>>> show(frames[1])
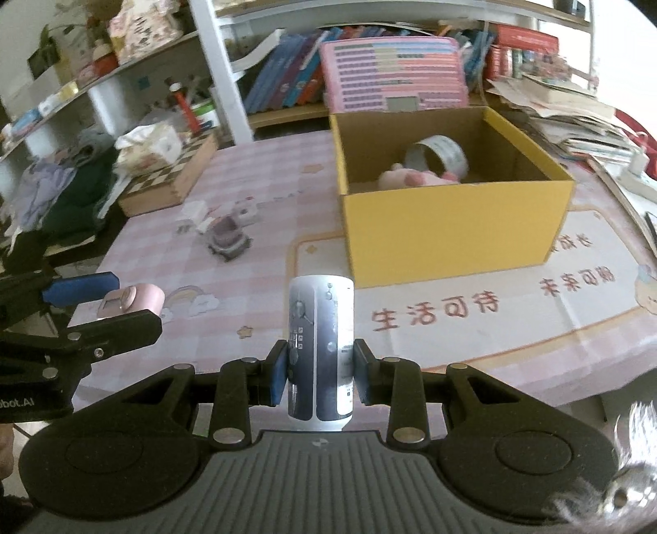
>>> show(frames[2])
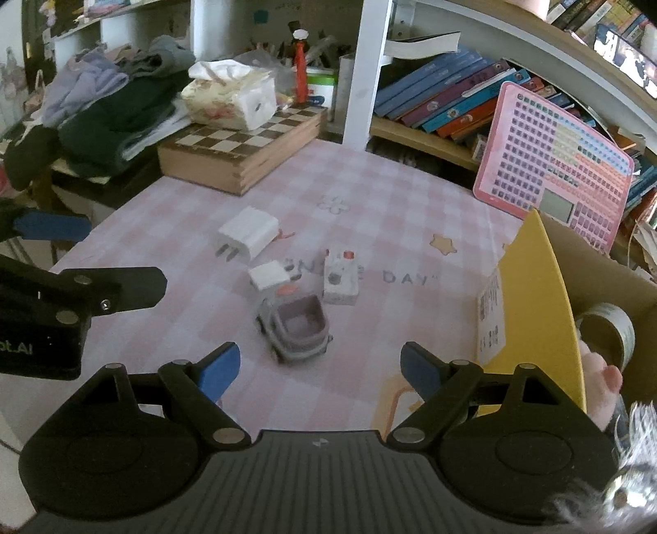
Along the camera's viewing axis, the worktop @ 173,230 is 31.2 centimetres out.
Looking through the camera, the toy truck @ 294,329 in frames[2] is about 21.2 centimetres away.
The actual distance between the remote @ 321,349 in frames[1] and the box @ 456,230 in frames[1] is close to 20.2 centimetres.
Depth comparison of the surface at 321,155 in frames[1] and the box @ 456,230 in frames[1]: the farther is the surface at 321,155 in frames[1].
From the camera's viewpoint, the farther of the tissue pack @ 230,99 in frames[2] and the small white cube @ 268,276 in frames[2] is the tissue pack.
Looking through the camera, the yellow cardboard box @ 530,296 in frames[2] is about 18.0 centimetres away.
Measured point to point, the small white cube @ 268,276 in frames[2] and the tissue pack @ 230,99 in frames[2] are 25.8 centimetres apart.
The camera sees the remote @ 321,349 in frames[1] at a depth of 12.0 centimetres.
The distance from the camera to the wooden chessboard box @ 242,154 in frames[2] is 34.3 centimetres.
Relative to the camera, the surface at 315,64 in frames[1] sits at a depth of 60.3 centimetres.
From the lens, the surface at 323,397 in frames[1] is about 11.4 centimetres away.
